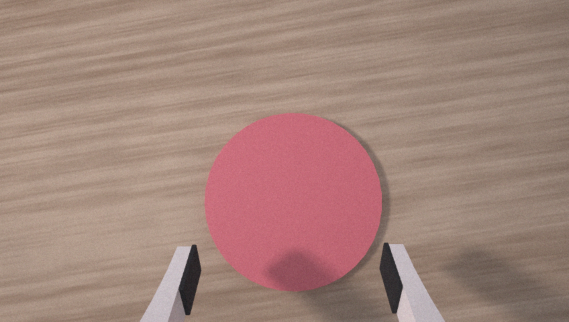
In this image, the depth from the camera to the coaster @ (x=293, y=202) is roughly 18.7 cm.
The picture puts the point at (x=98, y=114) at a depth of 20.6 cm.
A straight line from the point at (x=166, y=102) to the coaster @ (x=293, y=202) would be 9.3 cm long.
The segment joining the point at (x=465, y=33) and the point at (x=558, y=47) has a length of 5.0 cm.
